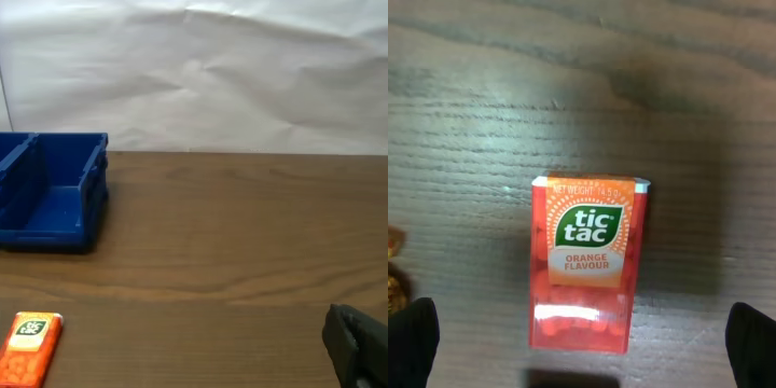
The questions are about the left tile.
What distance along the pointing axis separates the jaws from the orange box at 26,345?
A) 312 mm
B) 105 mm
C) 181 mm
B)
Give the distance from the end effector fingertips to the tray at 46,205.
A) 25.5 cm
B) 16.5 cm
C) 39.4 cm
C)
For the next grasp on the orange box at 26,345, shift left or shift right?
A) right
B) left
B)
